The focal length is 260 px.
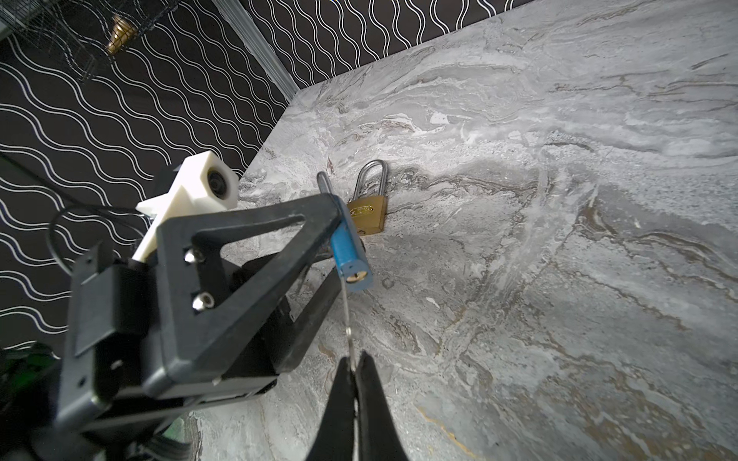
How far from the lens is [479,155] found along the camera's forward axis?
0.970ft

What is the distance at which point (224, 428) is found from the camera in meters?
0.281

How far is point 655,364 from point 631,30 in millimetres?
324

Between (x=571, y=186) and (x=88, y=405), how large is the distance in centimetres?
32.0

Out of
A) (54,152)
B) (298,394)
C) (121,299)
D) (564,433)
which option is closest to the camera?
(121,299)

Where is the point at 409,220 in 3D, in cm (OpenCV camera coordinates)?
(6.2, -0.4, 29.9)

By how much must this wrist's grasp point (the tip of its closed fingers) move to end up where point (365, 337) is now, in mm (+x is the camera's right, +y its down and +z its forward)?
(10, 53, 159)

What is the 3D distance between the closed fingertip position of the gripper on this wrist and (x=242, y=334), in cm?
4.4

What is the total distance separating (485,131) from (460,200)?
0.097 meters

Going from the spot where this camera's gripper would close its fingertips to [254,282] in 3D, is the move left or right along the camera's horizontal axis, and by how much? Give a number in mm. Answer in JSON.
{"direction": "left", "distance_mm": 39}

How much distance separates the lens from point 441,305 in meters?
0.232

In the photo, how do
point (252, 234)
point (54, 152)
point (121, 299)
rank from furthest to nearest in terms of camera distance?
point (54, 152) > point (252, 234) > point (121, 299)

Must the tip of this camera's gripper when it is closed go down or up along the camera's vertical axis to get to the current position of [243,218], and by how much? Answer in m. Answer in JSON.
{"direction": "up", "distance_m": 0.053}

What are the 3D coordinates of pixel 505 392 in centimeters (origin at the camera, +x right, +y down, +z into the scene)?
(10.4, 11.0, 18.0)

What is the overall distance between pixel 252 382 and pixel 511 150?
0.303 m

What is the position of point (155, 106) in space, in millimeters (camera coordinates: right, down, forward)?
(-416, -230, 536)

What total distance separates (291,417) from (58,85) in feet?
2.009

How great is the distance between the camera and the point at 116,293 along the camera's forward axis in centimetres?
9.3

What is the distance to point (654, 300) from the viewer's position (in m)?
0.166

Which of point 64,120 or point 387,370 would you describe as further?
point 64,120

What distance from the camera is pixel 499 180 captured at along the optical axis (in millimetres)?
266

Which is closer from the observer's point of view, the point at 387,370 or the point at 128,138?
the point at 387,370

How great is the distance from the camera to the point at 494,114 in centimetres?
31.5

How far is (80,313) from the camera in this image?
0.091m

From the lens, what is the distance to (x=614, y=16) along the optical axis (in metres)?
0.301

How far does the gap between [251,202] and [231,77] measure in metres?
0.352
